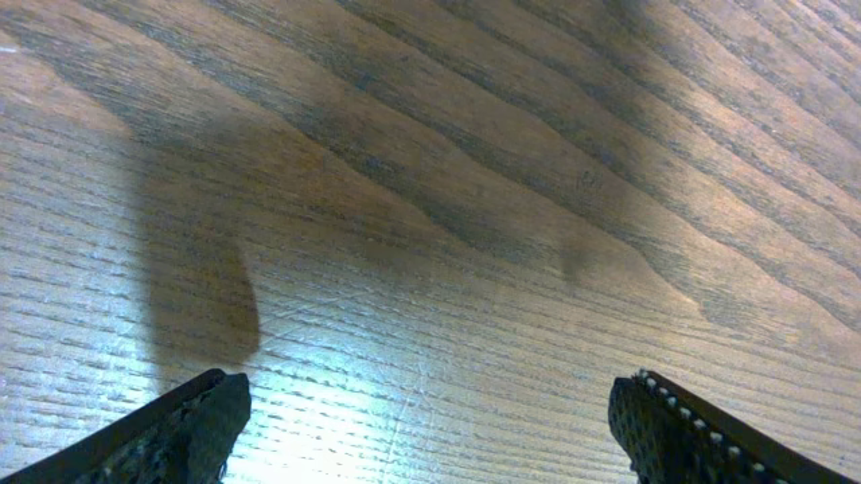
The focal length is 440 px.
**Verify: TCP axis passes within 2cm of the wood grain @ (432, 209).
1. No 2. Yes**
1

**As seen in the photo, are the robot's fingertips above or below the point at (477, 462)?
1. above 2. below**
1

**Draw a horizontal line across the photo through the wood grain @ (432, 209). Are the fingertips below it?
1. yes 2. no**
1

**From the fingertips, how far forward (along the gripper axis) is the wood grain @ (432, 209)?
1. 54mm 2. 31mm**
2

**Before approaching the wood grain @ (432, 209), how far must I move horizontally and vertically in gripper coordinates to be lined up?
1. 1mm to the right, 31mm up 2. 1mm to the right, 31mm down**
1

